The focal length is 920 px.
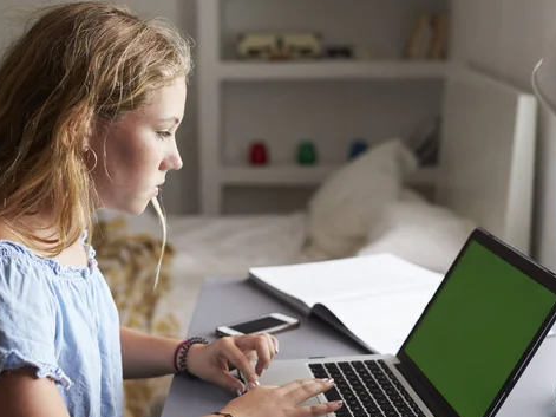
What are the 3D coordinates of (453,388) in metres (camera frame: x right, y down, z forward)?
(0.19, 0.20, 1.01)

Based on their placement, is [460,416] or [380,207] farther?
[380,207]

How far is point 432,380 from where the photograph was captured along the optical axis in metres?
1.07

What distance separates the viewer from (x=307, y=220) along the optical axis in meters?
3.09

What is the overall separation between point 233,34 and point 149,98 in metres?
2.61

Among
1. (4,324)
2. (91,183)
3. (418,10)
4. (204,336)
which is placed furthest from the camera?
(418,10)

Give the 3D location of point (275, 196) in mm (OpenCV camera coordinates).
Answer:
(-10, -48, 3774)

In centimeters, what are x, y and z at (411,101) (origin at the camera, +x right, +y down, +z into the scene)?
(53, -42, 364)

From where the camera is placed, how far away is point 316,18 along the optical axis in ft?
11.8

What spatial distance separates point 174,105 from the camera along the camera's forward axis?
1.10m

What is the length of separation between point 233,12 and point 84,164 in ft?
8.67

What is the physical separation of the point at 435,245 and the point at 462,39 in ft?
3.98

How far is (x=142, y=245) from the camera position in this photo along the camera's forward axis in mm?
2579

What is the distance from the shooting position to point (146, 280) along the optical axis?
245 cm

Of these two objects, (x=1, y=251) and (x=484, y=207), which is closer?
(x=1, y=251)

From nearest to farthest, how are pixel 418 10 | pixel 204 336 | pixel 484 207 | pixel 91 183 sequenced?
pixel 91 183
pixel 204 336
pixel 484 207
pixel 418 10

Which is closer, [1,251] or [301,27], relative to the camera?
[1,251]

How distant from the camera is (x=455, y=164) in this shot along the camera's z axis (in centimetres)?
301

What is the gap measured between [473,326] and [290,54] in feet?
8.18

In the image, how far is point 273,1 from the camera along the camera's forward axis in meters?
3.58

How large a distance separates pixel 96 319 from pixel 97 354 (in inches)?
1.7

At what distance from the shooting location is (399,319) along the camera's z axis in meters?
1.35

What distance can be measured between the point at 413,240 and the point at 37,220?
1.41m
